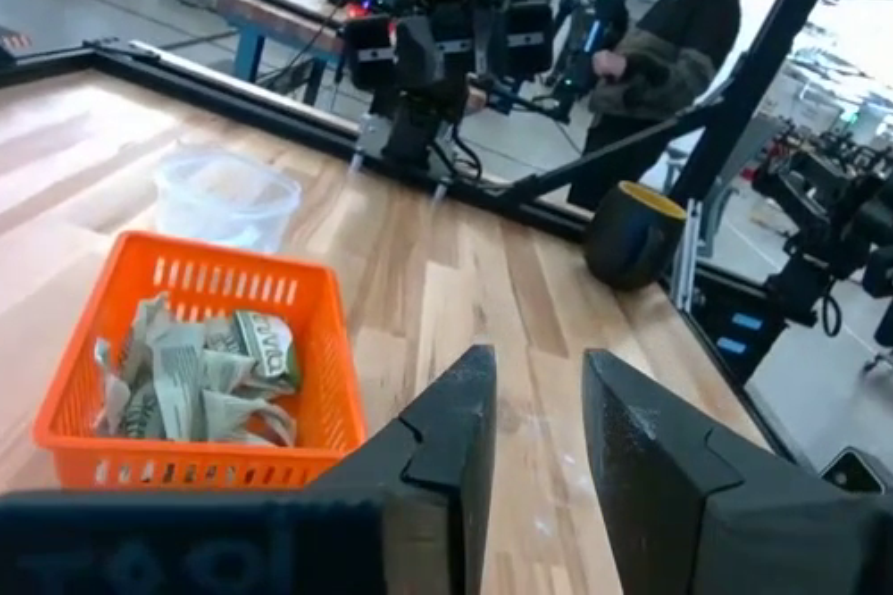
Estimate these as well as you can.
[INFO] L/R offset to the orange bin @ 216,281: left 16cm
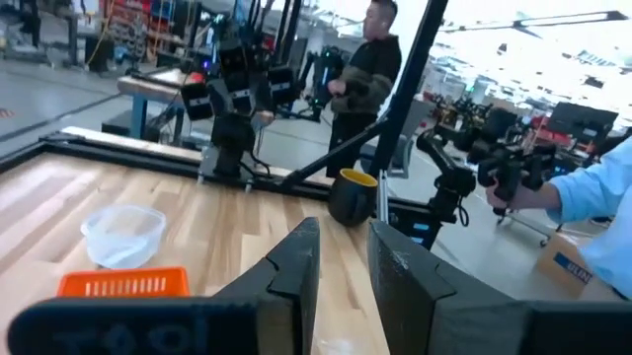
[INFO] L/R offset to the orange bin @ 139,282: left 20cm
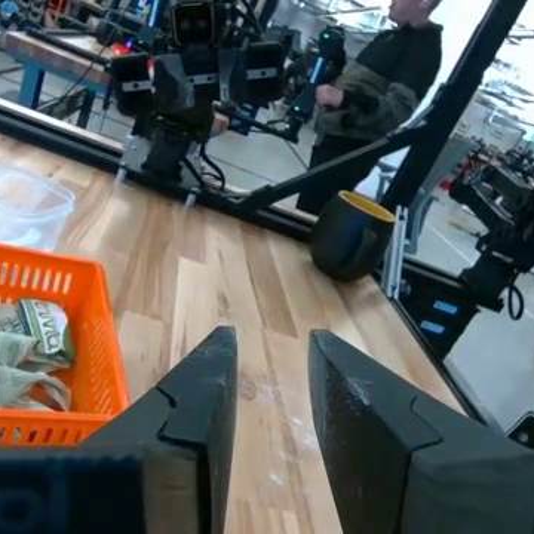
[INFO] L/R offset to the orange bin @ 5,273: left 16cm
